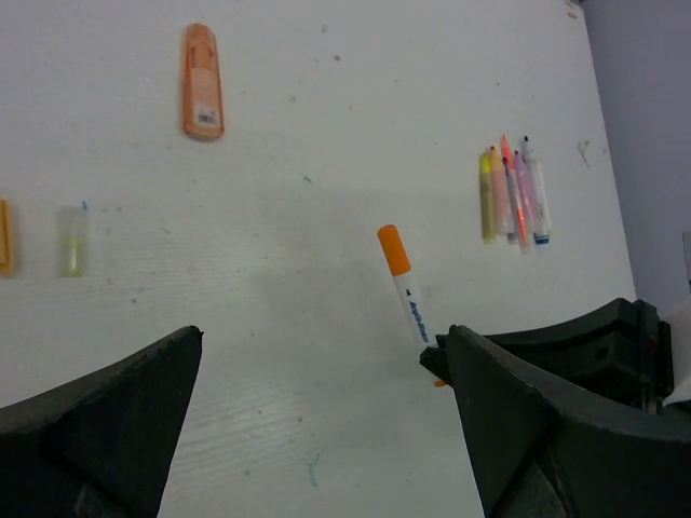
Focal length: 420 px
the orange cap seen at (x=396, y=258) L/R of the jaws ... Right.
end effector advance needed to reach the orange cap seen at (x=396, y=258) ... 9.1 centimeters.
